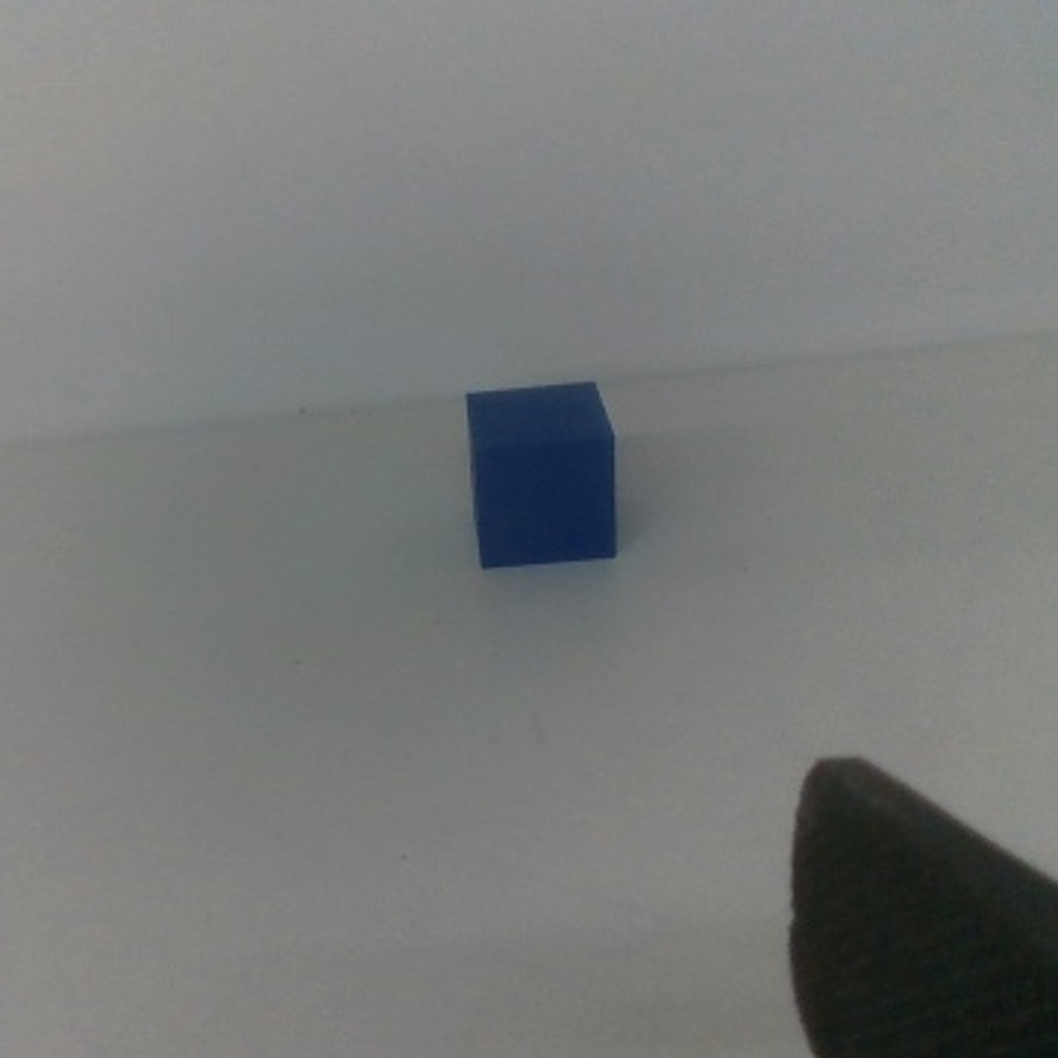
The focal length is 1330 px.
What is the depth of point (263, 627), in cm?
50.2
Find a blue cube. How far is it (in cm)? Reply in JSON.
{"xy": [542, 477], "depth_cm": 49.1}
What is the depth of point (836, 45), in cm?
57.2
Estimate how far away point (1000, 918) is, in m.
0.09
